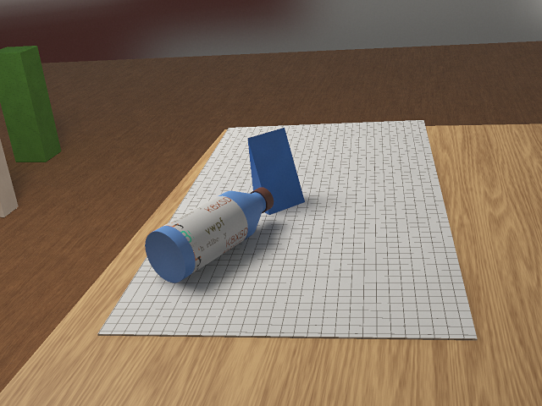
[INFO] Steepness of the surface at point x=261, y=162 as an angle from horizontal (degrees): 70
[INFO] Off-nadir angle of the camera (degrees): 66
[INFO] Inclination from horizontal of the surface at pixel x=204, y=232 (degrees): 53
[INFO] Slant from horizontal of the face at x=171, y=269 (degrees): 90
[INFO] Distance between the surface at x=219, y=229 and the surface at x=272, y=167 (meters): 0.16
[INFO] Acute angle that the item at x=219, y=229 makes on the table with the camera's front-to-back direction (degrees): 40
